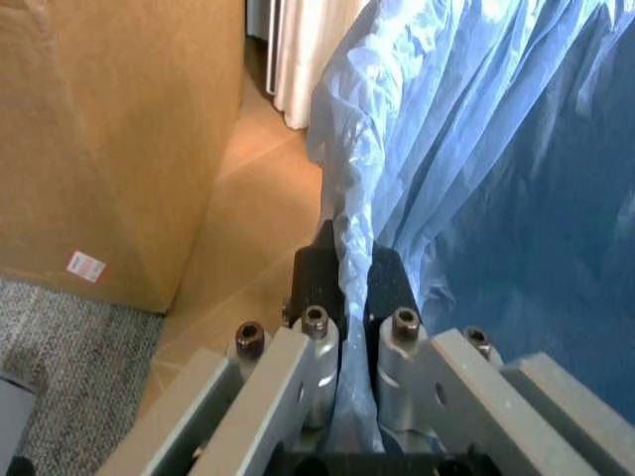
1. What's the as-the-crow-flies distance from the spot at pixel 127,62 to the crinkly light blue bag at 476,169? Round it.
10 inches.
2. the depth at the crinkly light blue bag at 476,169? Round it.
8 inches.
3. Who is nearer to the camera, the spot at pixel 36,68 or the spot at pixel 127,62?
The spot at pixel 36,68.
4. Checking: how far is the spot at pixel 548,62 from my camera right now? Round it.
7 inches.
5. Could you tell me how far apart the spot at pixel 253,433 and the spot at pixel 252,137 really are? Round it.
20 inches.
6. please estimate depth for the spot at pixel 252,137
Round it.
22 inches.
